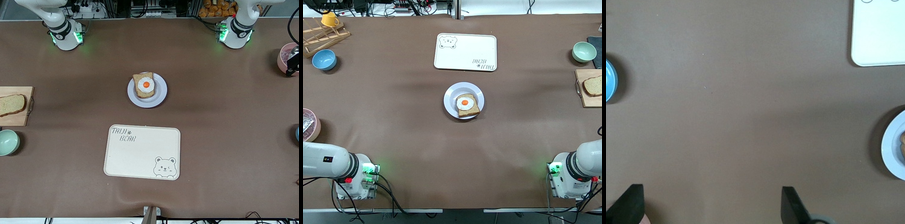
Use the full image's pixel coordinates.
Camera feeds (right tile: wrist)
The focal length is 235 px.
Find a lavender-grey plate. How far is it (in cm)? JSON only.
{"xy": [893, 144], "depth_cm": 61.8}
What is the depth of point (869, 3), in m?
0.57
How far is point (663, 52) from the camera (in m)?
0.61
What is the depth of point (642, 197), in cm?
15.0
